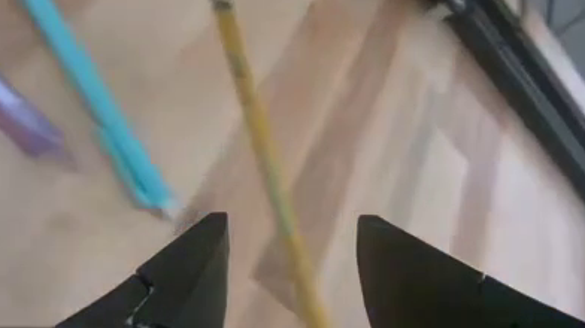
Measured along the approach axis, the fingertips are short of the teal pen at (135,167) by 8.3 cm.
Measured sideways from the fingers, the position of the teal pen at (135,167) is 5.6 cm to the left.
